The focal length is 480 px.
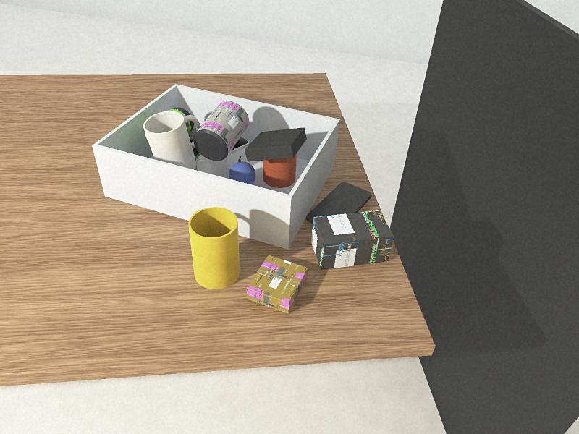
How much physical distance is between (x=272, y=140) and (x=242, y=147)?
0.257 feet

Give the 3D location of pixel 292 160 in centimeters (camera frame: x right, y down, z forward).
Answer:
(0.7, -11.6, 99.6)

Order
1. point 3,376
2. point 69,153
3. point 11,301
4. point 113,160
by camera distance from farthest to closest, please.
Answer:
point 69,153
point 113,160
point 11,301
point 3,376

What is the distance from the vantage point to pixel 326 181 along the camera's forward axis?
1055mm

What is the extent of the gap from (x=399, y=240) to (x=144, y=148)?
3.698 ft

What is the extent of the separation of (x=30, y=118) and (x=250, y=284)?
2.665 ft

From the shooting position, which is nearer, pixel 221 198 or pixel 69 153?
pixel 221 198

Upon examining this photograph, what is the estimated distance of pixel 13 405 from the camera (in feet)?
4.960

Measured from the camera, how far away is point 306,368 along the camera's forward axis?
5.439 feet

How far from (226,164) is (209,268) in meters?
0.345

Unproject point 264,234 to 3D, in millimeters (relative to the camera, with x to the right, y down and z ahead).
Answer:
(-46, 33, 884)

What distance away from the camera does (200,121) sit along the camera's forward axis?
1.155m

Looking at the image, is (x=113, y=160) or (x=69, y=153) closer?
(x=113, y=160)

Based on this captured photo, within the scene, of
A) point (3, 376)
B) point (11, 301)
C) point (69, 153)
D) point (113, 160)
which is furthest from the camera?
point (69, 153)

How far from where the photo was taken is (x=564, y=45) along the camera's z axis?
35.77 inches

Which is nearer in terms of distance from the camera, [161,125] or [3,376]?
[3,376]

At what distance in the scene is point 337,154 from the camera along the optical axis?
45.00 inches

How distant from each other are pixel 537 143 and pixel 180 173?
28.61 inches

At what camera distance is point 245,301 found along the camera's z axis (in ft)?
2.579

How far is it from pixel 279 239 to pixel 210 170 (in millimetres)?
237

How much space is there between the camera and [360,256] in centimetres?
84.7

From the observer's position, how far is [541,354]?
3.326ft

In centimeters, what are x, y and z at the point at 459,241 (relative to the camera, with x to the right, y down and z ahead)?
(48.2, 7.1, 136.2)
